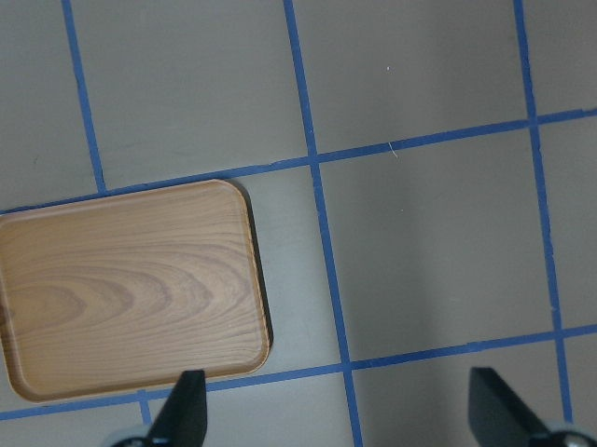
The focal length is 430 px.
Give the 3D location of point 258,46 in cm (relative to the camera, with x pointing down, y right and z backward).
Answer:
(-19.7, -4.6, -47.6)

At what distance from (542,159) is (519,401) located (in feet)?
1.40

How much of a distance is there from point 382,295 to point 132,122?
0.34 m

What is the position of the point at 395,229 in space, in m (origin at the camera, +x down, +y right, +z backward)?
(0.005, 0.106, -0.486)

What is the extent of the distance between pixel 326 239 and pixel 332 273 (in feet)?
0.13

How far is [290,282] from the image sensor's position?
0.49 meters

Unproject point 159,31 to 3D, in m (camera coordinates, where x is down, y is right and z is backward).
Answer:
(-0.215, -0.156, -0.478)

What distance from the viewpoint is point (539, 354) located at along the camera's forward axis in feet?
1.61

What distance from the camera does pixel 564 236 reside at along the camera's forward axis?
481 mm

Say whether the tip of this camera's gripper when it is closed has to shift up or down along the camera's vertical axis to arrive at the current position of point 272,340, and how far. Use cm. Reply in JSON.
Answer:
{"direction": "down", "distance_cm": 7.6}

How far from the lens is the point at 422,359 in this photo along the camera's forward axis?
49.6cm

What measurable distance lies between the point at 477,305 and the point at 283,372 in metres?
0.23

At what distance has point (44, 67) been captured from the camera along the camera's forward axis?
484 mm

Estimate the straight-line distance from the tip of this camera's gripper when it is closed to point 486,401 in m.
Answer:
0.05

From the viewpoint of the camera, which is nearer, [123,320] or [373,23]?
[373,23]

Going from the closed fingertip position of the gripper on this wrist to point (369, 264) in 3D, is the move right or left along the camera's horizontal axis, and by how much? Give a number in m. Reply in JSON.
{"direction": "right", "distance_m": 0.065}

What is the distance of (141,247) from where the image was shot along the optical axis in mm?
495

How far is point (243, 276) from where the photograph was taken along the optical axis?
0.49 meters

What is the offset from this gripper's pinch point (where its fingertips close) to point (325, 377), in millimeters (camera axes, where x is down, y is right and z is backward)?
(120, 15, -341)

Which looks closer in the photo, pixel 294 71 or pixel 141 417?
pixel 294 71

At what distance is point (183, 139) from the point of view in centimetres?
48.6

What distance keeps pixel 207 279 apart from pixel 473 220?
0.31 metres

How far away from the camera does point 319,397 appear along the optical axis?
0.50 meters

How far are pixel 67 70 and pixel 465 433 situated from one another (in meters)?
0.61

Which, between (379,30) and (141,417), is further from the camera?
(141,417)
